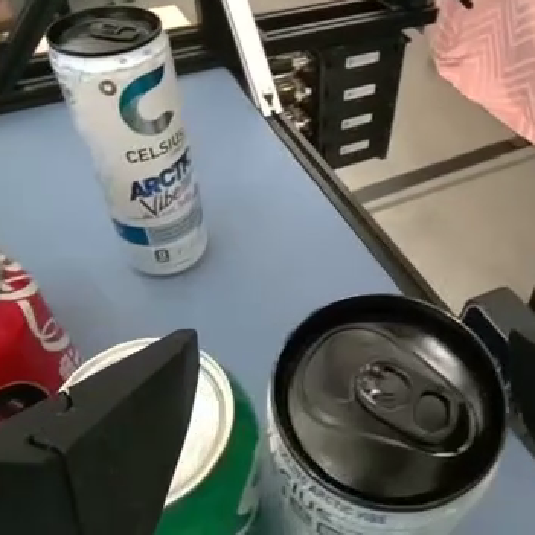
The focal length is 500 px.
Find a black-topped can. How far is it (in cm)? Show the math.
Location: (386, 412)
Opposite edges: (269, 415), (505, 415)
Size in pixels = 505 - 269 = 236 px
True size ~ 5.4 cm
Depth = focal length * true size / size in pixels = 500 * 5.4 / 236 = 11.4 cm
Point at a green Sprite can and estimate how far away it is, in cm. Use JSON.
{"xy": [214, 494], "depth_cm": 14.3}
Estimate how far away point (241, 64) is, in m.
0.499
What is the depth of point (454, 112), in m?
2.218
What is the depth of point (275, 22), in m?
0.589
